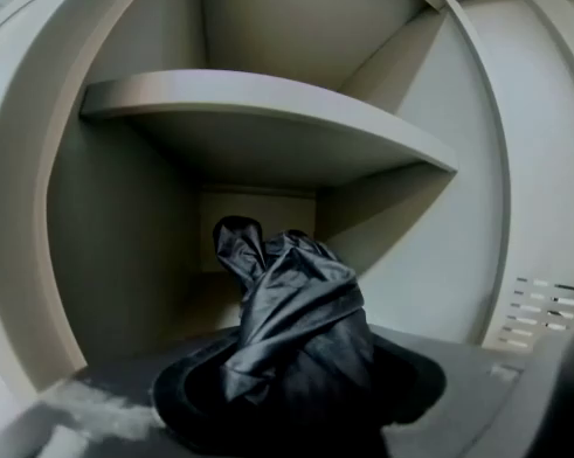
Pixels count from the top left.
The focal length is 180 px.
the locker near column 265, row 108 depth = 8.2 centimeters.
Euclidean the spot at column 340, row 87–the spot at column 386, row 90 = 16.0 centimeters.
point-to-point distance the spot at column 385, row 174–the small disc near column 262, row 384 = Can't see any small disc.
closer: the spot at column 296, row 202 or the spot at column 364, row 192 = The spot at column 364, row 192.
